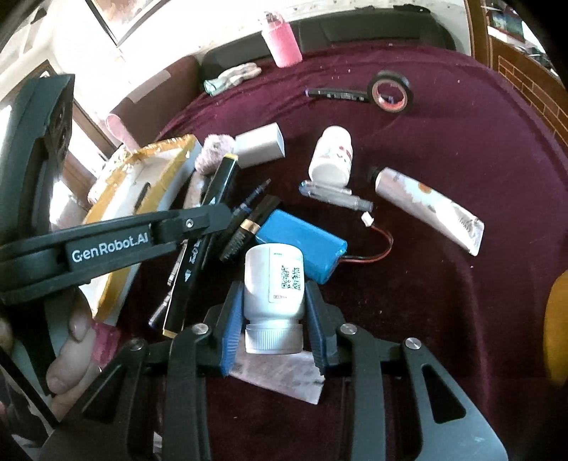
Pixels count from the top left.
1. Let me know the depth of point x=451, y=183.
I'd say 5.8 inches.
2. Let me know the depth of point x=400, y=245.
I'd say 5.6 inches.
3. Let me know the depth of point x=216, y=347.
I'd say 2.8 inches.
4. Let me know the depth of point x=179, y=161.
I'd say 10.8 inches.
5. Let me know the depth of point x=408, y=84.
I'd say 7.0 inches.
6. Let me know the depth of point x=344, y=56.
I'd say 15.8 inches.
